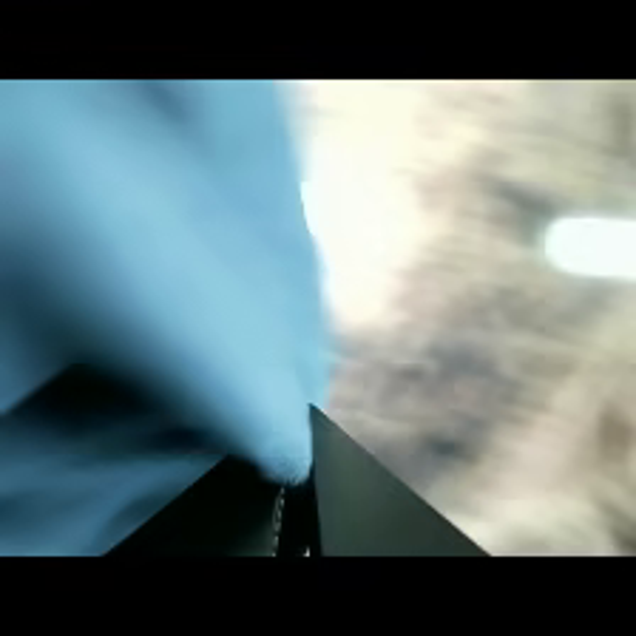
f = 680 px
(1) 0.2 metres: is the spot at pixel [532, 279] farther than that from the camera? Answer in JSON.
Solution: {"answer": true}
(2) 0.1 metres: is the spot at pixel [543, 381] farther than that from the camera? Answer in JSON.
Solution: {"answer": true}
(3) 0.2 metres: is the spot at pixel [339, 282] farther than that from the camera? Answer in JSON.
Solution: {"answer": true}
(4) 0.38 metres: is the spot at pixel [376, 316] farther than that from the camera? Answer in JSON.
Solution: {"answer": false}
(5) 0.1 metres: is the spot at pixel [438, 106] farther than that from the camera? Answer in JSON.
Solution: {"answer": true}
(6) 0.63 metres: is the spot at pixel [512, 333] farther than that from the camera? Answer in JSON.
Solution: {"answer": false}
